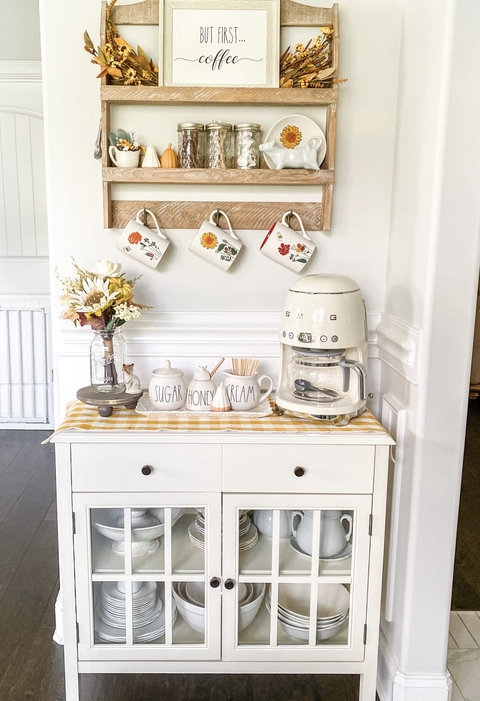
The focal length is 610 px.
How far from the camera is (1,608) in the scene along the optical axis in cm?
213

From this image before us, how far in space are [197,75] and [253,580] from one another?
1381 mm

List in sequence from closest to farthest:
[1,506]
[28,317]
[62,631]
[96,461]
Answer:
[96,461] → [62,631] → [1,506] → [28,317]

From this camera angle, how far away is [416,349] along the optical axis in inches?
61.4

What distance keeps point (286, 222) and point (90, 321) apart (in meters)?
0.64

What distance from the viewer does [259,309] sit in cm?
187

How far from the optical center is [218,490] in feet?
5.03

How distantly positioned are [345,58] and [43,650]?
79.3 inches

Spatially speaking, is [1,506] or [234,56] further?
[1,506]

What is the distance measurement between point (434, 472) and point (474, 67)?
0.98m

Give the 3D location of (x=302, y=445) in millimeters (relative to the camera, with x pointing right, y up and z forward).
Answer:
(155, -237, 1520)

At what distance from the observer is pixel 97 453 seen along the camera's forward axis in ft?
4.96

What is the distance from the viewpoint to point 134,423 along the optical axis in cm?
156

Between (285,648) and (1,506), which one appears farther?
(1,506)

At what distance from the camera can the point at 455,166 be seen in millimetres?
1445

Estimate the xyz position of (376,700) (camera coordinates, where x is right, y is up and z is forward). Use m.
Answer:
(0.39, -1.02, 1.76)

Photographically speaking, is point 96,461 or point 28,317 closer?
point 96,461

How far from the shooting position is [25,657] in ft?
6.18

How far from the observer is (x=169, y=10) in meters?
1.69

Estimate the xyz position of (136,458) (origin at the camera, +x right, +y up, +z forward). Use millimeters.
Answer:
(-259, -270, 1516)

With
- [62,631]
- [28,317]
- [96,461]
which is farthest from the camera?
[28,317]

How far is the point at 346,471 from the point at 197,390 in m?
0.46

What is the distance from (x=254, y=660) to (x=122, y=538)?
0.47 metres
